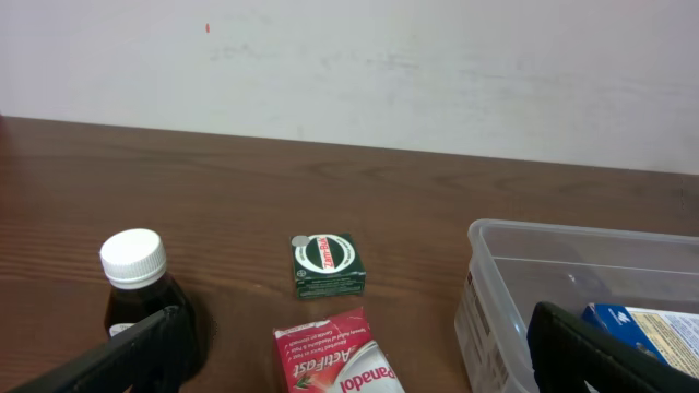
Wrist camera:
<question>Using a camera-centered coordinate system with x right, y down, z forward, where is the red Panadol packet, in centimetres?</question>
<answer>(-1.4, 10.5, 23.4)</answer>
